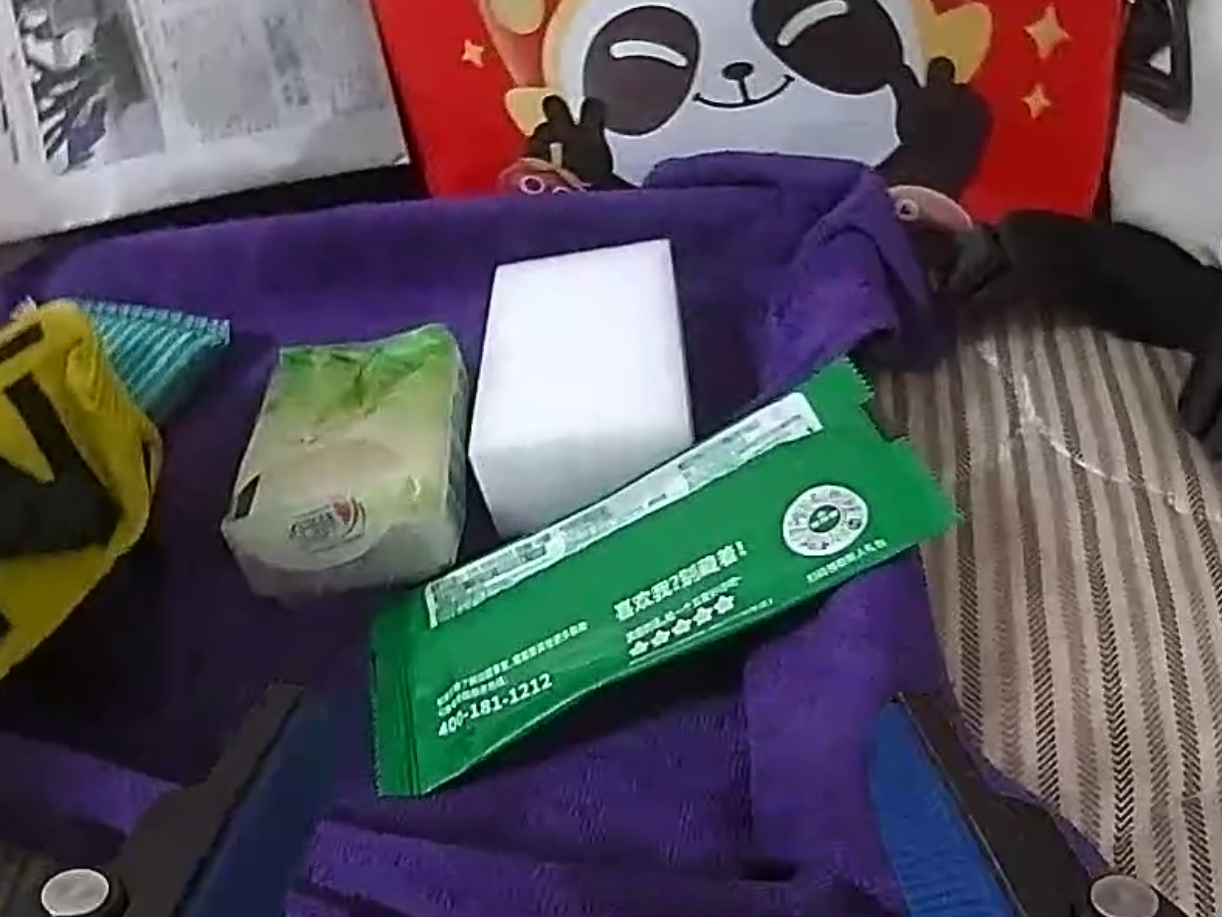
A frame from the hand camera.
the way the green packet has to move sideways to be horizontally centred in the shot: left.
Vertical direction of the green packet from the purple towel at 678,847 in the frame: up
